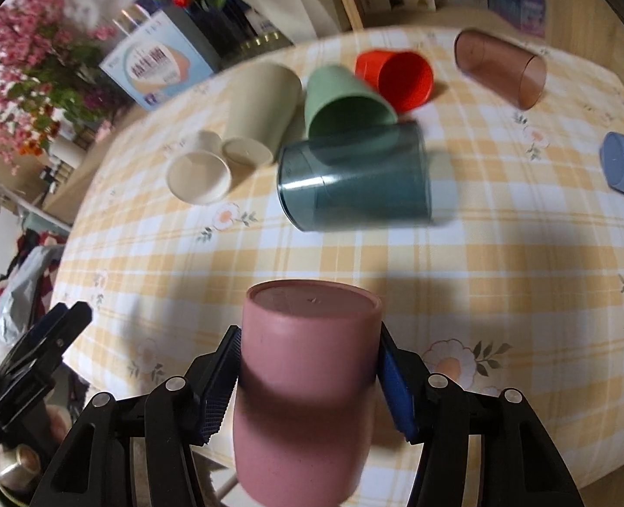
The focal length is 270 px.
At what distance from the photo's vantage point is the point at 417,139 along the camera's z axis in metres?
0.132

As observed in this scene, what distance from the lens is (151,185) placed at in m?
0.342

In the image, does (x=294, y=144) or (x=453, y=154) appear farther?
(x=453, y=154)

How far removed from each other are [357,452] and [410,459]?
7.6 centimetres

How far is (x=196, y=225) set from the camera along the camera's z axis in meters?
0.263

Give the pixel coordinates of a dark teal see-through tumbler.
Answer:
[358,182]

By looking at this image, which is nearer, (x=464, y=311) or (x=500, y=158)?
(x=464, y=311)

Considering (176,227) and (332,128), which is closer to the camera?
(332,128)

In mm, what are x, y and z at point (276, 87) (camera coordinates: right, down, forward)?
(-34, -164, 228)

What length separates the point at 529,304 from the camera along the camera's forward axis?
0.436ft

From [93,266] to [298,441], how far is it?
0.441 meters

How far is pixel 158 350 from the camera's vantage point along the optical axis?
0.220 meters

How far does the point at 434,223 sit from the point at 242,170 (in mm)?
196

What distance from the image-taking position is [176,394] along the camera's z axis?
66 millimetres

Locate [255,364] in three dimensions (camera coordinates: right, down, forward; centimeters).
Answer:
(-1.9, 3.8, 8.6)

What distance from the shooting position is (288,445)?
7.7cm

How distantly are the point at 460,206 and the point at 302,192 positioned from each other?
11.7cm

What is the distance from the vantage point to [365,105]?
18.5cm
